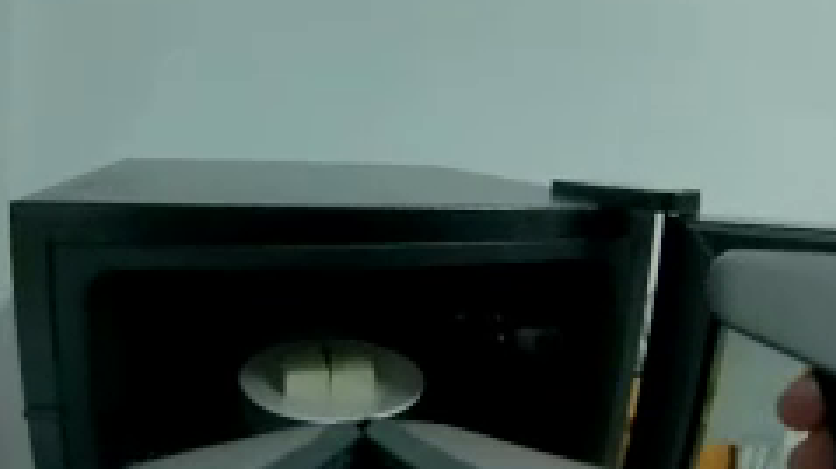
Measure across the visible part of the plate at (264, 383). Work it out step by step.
Physical span ≈ 14.2 cm
Edge pixels: (239, 383), (421, 383)
Span in pixels = 421 - 239 = 182 px
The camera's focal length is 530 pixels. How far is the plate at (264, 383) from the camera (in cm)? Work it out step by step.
Distance = focal length × physical span / span in pixels = 530 × 14.2 / 182 = 41.4 cm
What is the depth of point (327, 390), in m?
0.391
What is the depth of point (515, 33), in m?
0.824
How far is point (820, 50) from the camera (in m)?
1.057
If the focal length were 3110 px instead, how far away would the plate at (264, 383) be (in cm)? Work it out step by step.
Distance = focal length × physical span / span in pixels = 3110 × 14.2 / 182 = 242.6 cm
